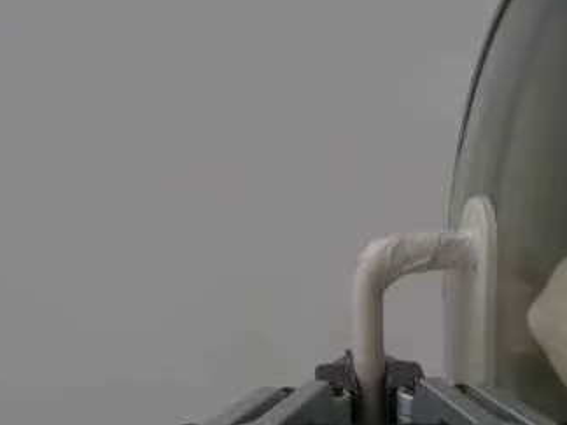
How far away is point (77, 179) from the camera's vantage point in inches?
20.10

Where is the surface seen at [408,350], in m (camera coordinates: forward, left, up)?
(0.493, -0.110, -0.121)

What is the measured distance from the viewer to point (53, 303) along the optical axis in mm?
506

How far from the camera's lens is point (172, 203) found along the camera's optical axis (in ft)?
1.67

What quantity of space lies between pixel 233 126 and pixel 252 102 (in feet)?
0.09

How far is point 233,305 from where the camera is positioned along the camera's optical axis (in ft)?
1.65

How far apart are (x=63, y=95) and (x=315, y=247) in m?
0.25

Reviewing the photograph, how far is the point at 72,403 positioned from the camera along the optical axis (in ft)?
1.65

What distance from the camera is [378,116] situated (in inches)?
19.97

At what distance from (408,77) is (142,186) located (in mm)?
250

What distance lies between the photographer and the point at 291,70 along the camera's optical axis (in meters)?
0.51

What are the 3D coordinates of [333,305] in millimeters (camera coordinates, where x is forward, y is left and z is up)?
(499, -44, -81)

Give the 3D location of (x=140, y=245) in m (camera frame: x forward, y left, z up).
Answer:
(0.507, 0.121, -0.029)

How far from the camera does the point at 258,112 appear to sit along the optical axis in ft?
1.67

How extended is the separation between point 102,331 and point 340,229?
0.731 feet

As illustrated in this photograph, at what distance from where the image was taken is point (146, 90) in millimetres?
513

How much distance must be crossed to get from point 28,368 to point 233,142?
26.1 cm
